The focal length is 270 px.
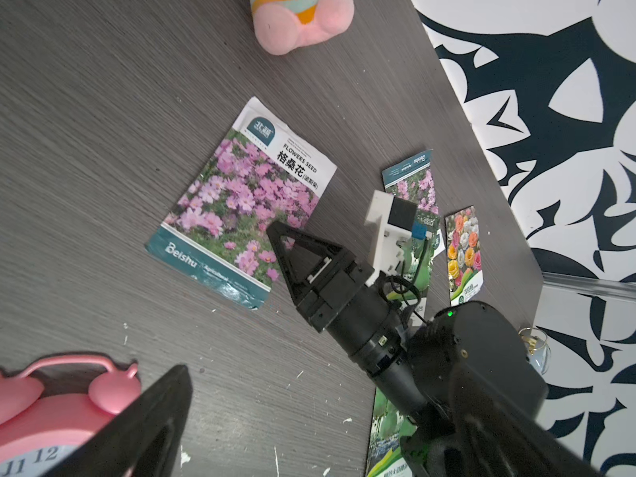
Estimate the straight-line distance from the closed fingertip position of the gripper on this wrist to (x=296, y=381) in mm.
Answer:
237

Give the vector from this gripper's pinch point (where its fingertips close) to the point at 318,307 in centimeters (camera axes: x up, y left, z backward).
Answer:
(-0.3, -0.2, -11.6)

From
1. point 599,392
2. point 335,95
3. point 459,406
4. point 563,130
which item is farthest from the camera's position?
point 599,392

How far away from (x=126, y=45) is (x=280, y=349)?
28.9cm

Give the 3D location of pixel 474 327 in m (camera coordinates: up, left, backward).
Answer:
(-0.051, -0.096, -0.167)

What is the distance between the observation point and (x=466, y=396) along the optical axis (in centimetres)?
8.7

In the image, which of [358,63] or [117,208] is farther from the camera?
[358,63]

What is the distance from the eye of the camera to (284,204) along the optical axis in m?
0.285

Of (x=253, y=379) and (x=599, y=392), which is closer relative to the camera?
(x=253, y=379)

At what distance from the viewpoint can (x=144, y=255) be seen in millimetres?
215

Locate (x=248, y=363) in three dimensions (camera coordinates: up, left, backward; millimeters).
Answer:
(-118, 70, -273)

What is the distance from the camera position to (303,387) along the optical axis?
12.42 inches

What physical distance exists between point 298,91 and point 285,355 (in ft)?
0.893

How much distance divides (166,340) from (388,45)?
429mm

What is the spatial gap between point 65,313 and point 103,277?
0.098 feet

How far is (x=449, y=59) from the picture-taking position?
463mm

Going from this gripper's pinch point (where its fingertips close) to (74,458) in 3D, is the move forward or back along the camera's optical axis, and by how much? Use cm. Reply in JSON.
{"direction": "back", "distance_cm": 3.8}

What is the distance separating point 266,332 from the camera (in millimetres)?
283

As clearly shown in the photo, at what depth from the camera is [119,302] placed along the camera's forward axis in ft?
0.679

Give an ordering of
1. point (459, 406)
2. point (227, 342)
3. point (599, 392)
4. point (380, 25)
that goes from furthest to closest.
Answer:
point (599, 392) → point (380, 25) → point (227, 342) → point (459, 406)

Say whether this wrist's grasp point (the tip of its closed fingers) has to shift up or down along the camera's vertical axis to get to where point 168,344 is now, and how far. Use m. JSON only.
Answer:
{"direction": "down", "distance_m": 0.037}

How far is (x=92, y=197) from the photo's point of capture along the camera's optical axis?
0.193 meters

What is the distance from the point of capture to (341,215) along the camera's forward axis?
33.3cm

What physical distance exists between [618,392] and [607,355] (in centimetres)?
8.0

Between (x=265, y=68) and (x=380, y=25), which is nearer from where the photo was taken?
(x=265, y=68)

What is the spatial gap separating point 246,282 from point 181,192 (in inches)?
3.86

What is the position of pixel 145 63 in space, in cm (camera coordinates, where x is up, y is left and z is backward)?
(13.0, 13.7, -20.6)
